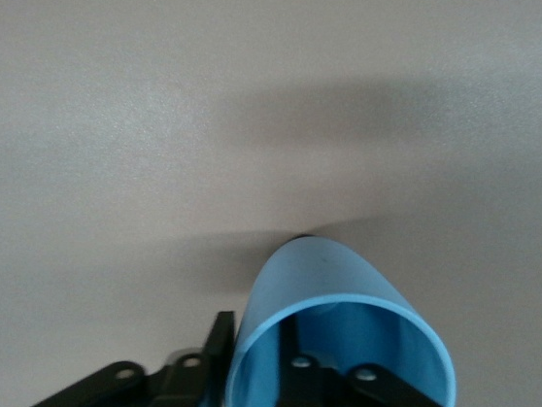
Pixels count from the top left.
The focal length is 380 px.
At which pixel can you see the light-blue cup, and how far away, in m? Format: JSON
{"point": [315, 271], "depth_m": 0.15}
Please report the distance between the lens and the spot at (x=137, y=313). Answer in m. No need to be exact. Format: JSON
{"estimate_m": 0.22}
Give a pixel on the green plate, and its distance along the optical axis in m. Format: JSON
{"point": null, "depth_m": null}
